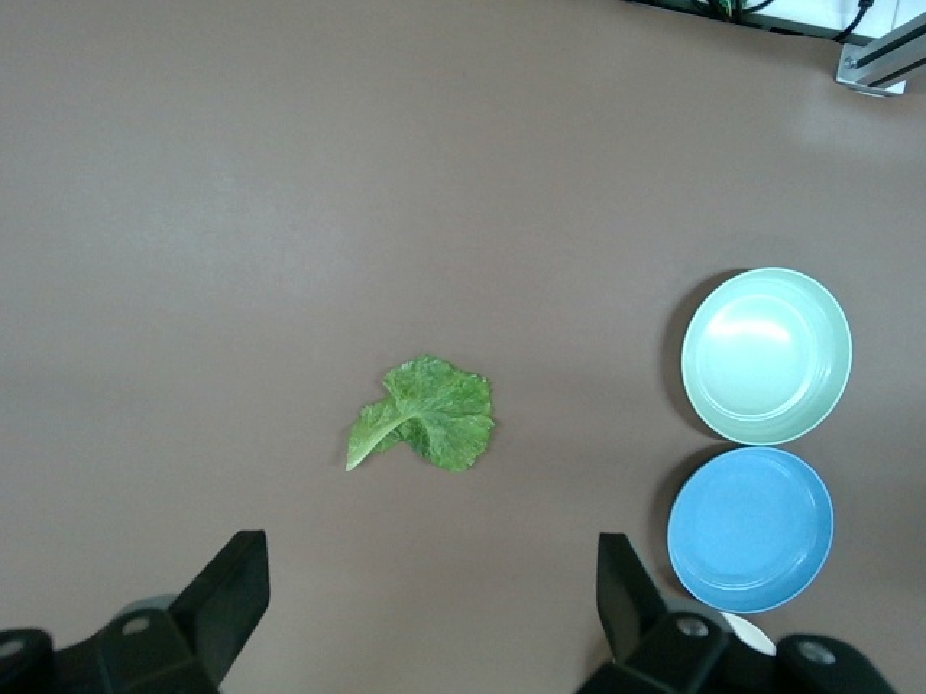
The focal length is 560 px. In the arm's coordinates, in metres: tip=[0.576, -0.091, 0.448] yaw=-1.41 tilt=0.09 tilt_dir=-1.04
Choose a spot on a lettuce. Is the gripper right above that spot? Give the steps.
Lettuce: pixel (436, 408)
Going straight down, the gripper lands at: (426, 388)
Offset right in the picture ~ 0.010 m
Offset up in the picture ~ -0.022 m
Picture right, in the arm's axes = (cos(yaw), sin(yaw)) = (cos(-1.41), sin(-1.41)) = (0.160, -0.987)
Picture up, in the arm's axes = (-sin(yaw), cos(yaw)) = (0.987, 0.160)
Move = offset right * picture right + offset up * picture up = 0.010 * (0.160, -0.987) + (-0.022) * (0.987, 0.160) = (-0.020, -0.013) m
New position = tip + move = (0.576, -0.091) + (-0.020, -0.013) = (0.556, -0.104) m
Distance to move = sqrt((-0.020)**2 + (-0.013)**2) = 0.024 m
Lined up (within 0.02 m)? 0.024 >= 0.02, so no
